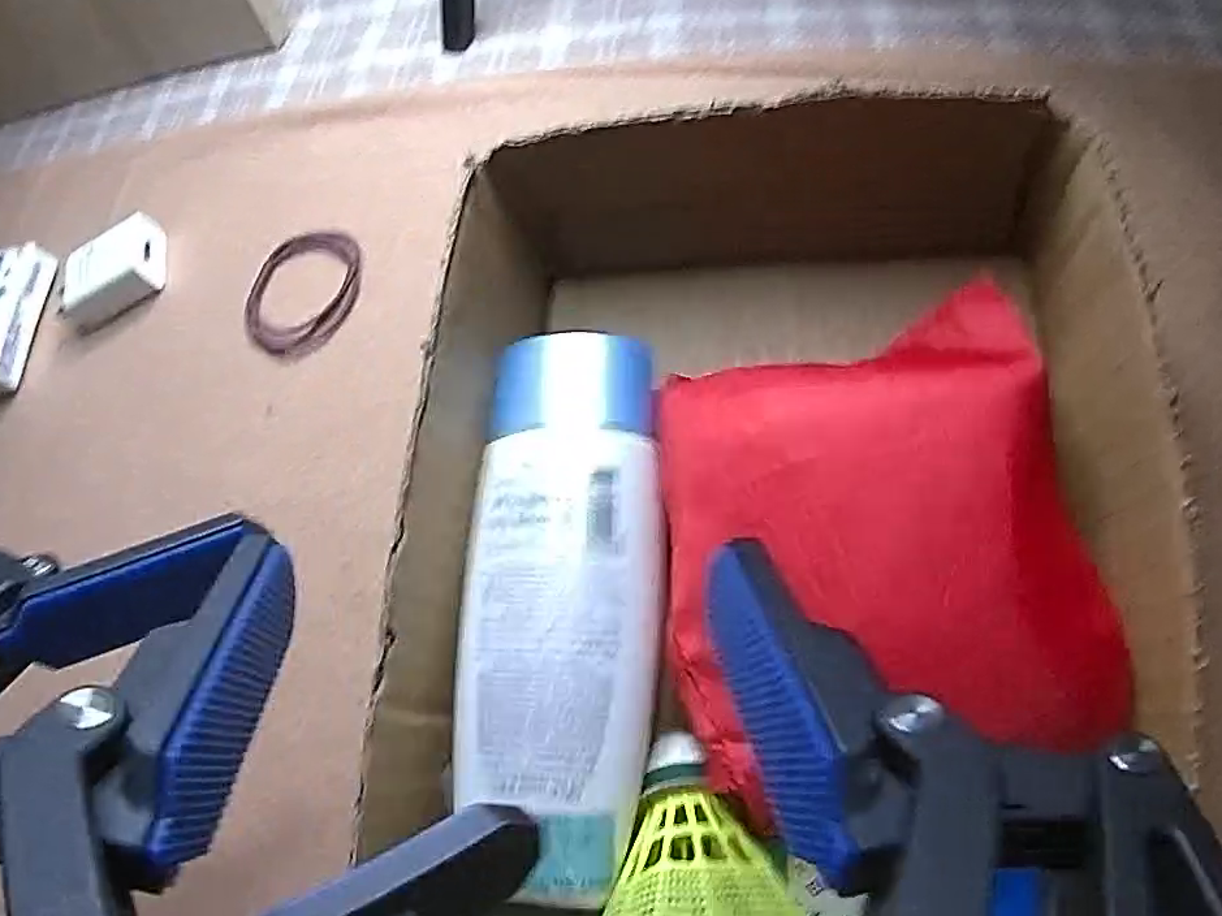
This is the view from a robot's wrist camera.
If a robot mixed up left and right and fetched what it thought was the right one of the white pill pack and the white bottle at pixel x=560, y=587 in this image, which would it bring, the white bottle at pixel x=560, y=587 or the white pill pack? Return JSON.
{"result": "the white pill pack"}
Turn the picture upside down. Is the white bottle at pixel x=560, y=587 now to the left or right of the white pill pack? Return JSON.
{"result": "left"}
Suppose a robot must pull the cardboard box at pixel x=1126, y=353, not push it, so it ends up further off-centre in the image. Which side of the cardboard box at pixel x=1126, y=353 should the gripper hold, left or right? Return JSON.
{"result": "right"}
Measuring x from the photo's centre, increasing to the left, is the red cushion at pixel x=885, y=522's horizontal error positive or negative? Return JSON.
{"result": "negative"}
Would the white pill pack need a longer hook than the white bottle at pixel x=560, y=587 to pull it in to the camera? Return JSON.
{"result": "yes"}
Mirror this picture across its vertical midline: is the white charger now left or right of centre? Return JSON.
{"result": "right"}
